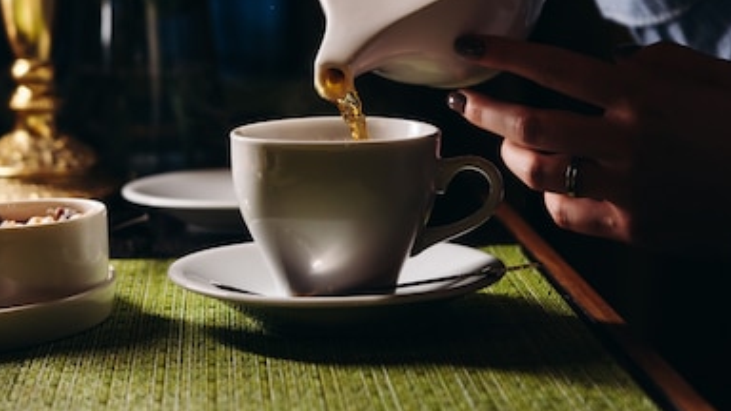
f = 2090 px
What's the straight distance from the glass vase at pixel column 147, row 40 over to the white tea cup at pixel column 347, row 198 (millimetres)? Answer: ~522 mm
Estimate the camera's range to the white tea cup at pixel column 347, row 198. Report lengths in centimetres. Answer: The depth is 88.7 cm.
